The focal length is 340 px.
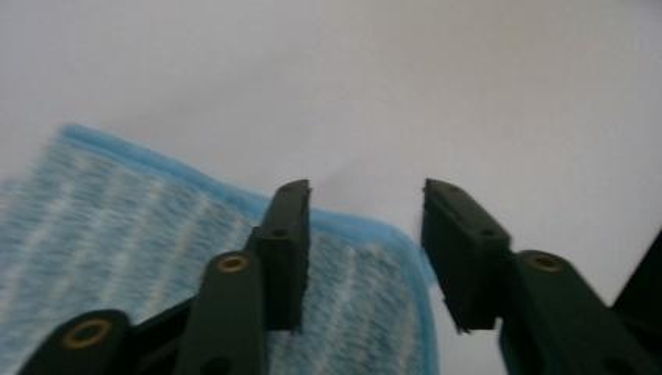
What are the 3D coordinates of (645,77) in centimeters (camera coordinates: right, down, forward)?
(20.7, -7.3, 22.2)

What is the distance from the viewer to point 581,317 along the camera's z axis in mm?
54

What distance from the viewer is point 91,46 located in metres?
0.165

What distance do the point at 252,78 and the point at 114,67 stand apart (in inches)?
2.56

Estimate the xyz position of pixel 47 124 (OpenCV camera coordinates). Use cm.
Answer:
(-12.2, -2.7, 14.5)

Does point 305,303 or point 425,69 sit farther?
point 425,69

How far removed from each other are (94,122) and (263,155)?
0.075 meters

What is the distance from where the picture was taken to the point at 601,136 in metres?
0.194

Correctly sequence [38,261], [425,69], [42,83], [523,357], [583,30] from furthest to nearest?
[583,30], [425,69], [42,83], [38,261], [523,357]

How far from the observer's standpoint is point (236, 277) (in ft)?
0.208

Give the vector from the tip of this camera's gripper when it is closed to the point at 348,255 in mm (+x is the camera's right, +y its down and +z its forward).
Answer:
(-2, 21, 28)

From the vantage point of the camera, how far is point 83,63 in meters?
0.160

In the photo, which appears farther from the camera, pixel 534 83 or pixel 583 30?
pixel 583 30

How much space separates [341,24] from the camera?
0.652 ft

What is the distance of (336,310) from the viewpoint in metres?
0.132

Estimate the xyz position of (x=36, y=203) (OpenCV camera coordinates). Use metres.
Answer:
(-0.115, 0.006, 0.131)

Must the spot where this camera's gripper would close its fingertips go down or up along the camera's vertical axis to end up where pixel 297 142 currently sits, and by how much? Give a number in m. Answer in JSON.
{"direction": "up", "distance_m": 0.029}

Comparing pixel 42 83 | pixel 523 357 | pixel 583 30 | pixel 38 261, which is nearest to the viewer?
pixel 523 357

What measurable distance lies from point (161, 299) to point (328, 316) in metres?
0.062

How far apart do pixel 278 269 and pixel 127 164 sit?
10.7cm

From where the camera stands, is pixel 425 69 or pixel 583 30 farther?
pixel 583 30

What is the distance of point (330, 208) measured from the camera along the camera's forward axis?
0.149 m

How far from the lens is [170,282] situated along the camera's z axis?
0.127 meters

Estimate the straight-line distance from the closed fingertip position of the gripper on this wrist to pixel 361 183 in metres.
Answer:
0.045

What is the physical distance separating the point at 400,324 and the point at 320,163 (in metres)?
0.077

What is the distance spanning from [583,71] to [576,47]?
21 millimetres

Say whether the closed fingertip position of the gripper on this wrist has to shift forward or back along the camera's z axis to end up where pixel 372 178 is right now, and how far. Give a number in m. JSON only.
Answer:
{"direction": "forward", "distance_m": 0.045}
